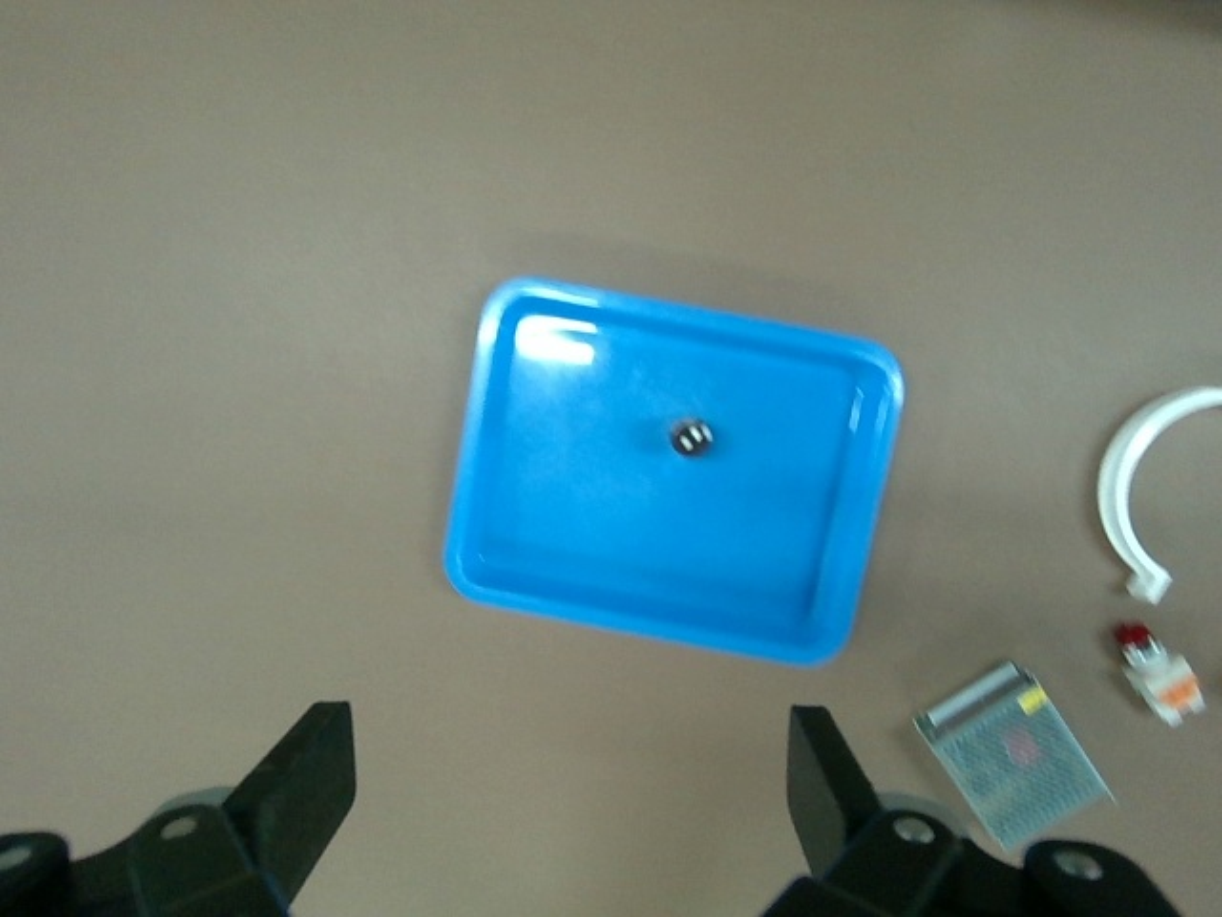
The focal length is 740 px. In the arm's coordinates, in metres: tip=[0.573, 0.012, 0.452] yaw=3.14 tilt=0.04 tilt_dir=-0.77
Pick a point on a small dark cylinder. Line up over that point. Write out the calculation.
Small dark cylinder: at (692, 436)
Spot straight below the gripper: (621, 507)
Error right in the picture ≈ 0.056 m
Error up in the picture ≈ 0.060 m
Picture right, in the arm's axes = (cos(yaw), sin(yaw)) = (cos(3.14), sin(3.14)) = (-1.000, 0.002)
Picture up, in the arm's axes = (-sin(yaw), cos(yaw)) = (-0.002, -1.000)
Move = error right * picture right + error up * picture up = 0.056 * (-1.000, 0.002) + 0.060 * (-0.002, -1.000) = (-0.056, -0.060) m
Target = tip + move = (0.573, 0.012) + (-0.056, -0.060) = (0.517, -0.048) m
Length of the move = sqrt((-0.056)^2 + (-0.060)^2) = 0.082 m
Lined up already (within 0.02 m)? 0.082 >= 0.02, so no
